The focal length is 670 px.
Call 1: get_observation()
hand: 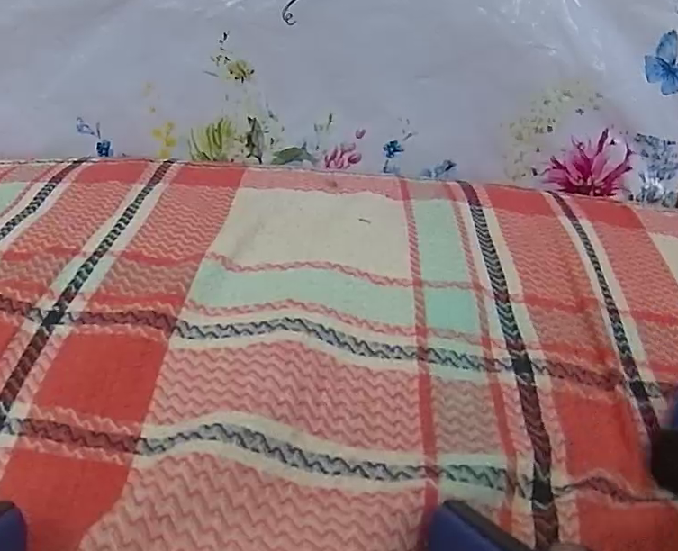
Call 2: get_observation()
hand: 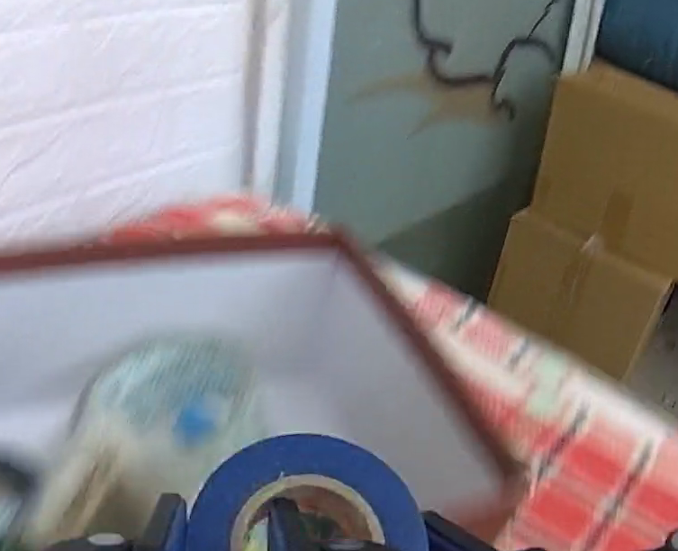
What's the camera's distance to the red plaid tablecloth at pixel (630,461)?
I'd estimate 37.2cm.
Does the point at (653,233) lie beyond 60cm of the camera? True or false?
true
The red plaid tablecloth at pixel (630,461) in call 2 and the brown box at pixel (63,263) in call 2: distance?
Looks like 33.7cm.
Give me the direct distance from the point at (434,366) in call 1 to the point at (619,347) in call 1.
About 7.3cm.
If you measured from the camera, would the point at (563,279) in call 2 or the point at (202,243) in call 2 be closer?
Going with the point at (202,243) in call 2.
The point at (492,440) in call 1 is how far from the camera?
Estimated at 17.1cm.
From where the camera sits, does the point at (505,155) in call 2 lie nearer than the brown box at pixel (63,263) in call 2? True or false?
false
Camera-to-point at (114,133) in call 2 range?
The depth is 54.2cm.
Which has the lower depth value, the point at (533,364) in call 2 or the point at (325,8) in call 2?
The point at (533,364) in call 2, it seems.
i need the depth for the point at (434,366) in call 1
Approximately 19.7cm.
